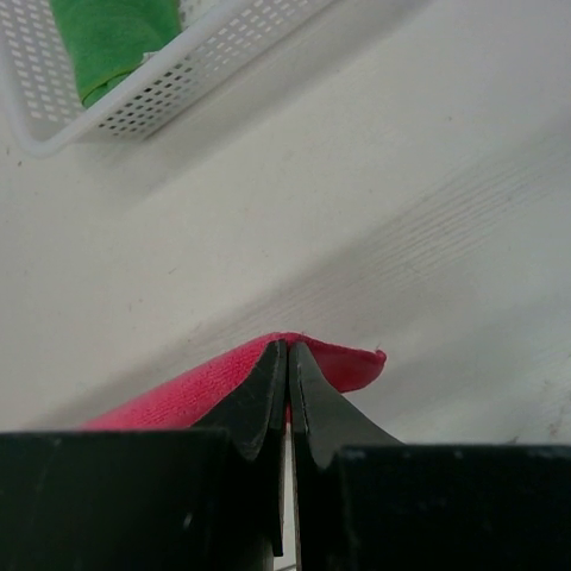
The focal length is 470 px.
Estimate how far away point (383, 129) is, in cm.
35.0
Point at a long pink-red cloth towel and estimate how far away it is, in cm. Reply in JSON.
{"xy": [173, 405], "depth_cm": 18.5}
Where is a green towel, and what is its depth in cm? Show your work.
Position in the image: (107, 35)
Edges: (69, 54), (178, 19)
Size in the image = √((178 - 69)² + (54 - 19)²) = 114 px
True size ≈ 9.8 cm
Depth = focal length · true size / size in the image = 470 · 9.8 / 114 = 40.4 cm
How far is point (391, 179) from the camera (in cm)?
34.8
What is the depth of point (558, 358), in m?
0.30
